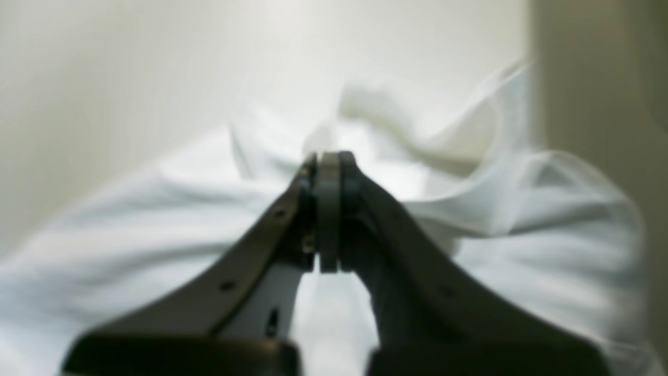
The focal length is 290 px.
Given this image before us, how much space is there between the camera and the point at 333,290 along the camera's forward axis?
0.191 m

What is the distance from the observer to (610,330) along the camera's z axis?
0.171 m

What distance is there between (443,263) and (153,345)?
0.055 m

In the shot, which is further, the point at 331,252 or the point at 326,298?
the point at 326,298

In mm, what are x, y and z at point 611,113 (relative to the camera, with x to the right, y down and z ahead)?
(214, -58, 217)

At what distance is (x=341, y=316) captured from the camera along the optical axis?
7.38 inches

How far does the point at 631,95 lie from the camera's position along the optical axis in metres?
0.223

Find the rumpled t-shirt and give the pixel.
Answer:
(130,224)

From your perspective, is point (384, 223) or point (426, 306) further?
point (384, 223)

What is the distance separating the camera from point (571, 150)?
20.6 centimetres

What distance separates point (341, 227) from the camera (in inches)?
3.70

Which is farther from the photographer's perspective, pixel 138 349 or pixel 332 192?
pixel 332 192

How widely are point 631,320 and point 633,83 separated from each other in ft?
0.601

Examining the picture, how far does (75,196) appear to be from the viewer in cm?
21.0

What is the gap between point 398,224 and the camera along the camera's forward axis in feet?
0.256

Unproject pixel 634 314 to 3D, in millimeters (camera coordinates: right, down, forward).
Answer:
(186, 78, 174)

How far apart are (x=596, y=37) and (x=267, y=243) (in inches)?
12.81

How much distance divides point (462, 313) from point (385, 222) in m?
0.031
